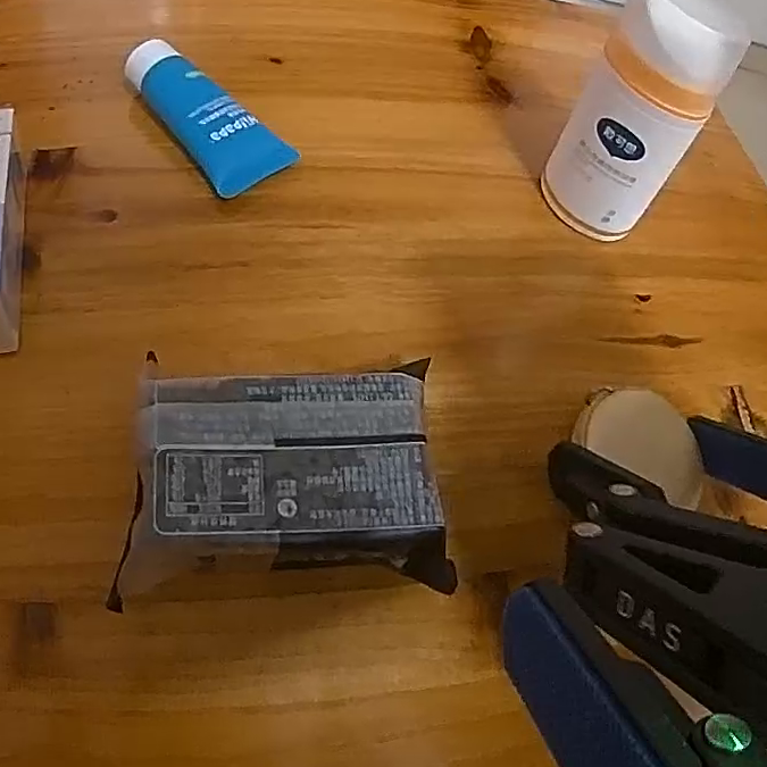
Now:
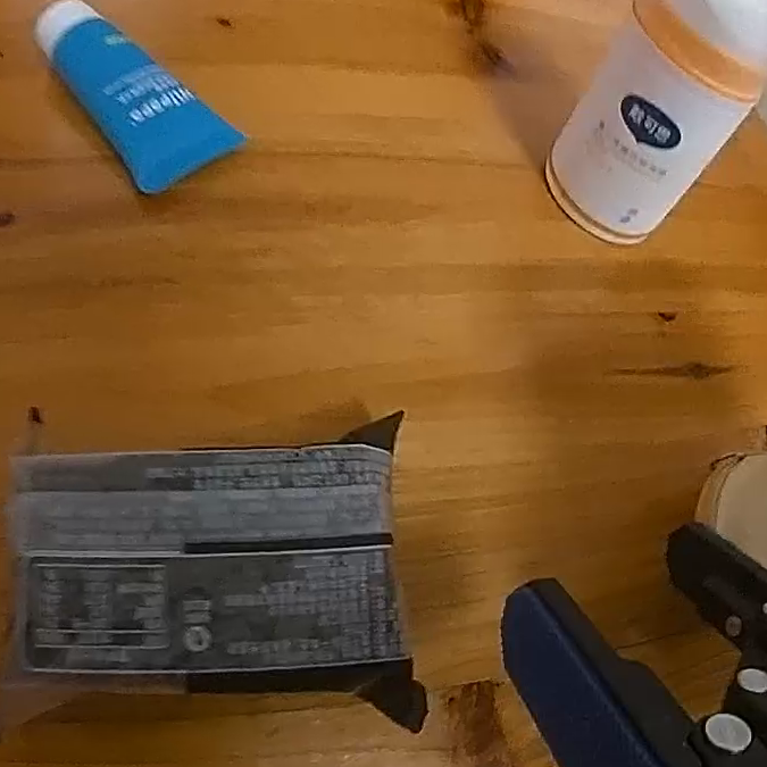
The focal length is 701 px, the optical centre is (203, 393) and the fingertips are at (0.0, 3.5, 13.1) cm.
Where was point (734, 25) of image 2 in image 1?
[682, 60]
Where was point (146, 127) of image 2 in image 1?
[221, 145]
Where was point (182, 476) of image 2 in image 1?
[272, 393]
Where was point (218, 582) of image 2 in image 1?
[301, 468]
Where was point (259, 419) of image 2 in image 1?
[317, 366]
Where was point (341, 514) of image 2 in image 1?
[388, 420]
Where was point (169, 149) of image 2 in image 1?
[240, 163]
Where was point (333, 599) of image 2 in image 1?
[385, 480]
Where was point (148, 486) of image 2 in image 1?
[247, 399]
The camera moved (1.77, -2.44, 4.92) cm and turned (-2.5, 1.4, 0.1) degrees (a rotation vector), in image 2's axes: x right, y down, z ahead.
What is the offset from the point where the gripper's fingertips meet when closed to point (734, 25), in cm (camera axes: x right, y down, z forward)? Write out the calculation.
Same point in image 1: (682, 60)
Lens distortion: too large to triangulate
Depth ≈ 12.1 cm
Right of the camera ≈ 13.5 cm
Down from the camera ≈ -9.4 cm
Offset = (right, down, depth) − fingertips = (13.5, -9.4, 12.1) − (0.0, 3.5, 13.1) = (13.5, -12.9, -1.0) cm
Would the fingertips close on that exact spot? no
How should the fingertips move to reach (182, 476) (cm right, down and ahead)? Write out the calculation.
Same point in image 1: (272, 393)
Lens distortion: small
Without the rotation = (272, 393) rotated by (2.5, -1.4, -0.1) degrees = (255, 362)
Disparity in y = 362 − 476 = -114 px
Pixels from centre = 362 − 393 = -31 px
Depth = (focal length × move down − pixels from centre × move ahead) / disparity = (701 × (-2.44) − (-31) × 4.92) / (-114) = (-1710.44 − (-152.52)) / (-114) = -1557.92 / (-114) = 13.7 cm
Right of the camera = (x − centre x) × depth / focal length = (182 − 203) × 13.7 / 701 = -0.4 cm
Down from the camera = (y − centre y) × depth / focal length = (476 − 393) × 13.7 / 701 = 1.6 cm
Offset = (right, down, depth) − fingertips = (-0.4, 1.6, 13.7) − (0.0, 3.5, 13.1) = (-0.4, -1.9, 0.6) cm
Would the fingertips close on that exact spot? maybe
